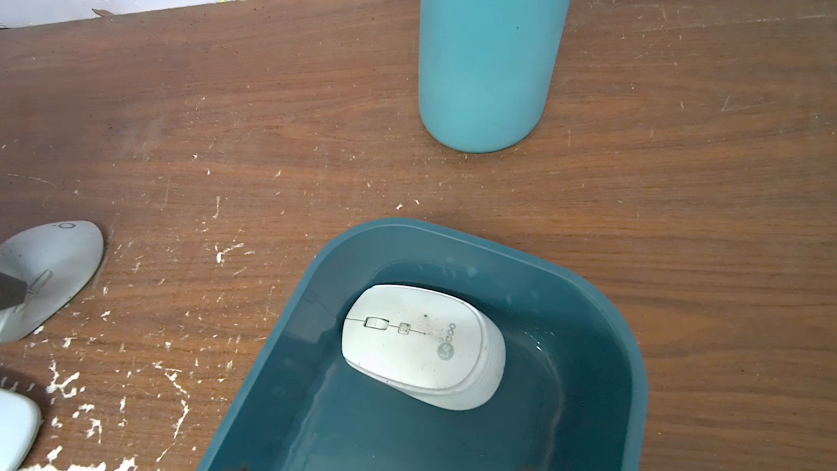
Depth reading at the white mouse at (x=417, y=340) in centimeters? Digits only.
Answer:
20.4
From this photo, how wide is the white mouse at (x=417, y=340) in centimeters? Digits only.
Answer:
5.7
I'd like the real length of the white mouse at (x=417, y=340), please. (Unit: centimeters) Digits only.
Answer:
9.6
